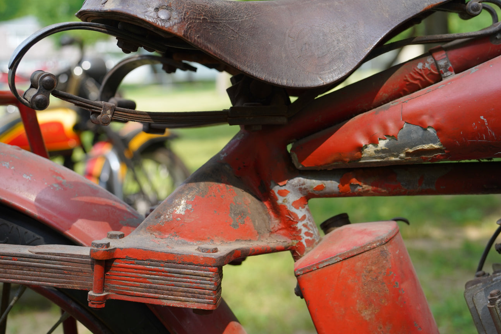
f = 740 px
Input: For this image, determine the depth of the black cable @ [488, 248].
Output: It's 0.628 m away.
